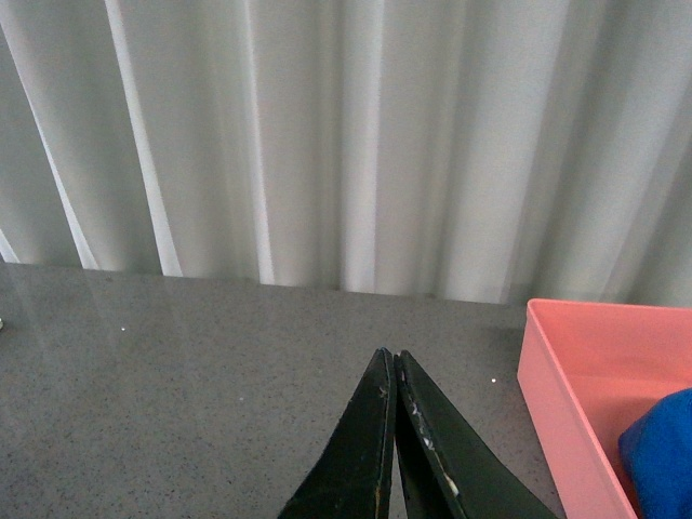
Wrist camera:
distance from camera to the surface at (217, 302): 65 centimetres
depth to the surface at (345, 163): 60 centimetres
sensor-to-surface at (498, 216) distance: 59 centimetres
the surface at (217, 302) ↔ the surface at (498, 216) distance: 42 centimetres
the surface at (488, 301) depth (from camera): 66 centimetres
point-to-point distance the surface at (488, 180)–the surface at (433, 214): 10 centimetres
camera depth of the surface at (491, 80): 51 centimetres
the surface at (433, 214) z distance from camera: 63 centimetres
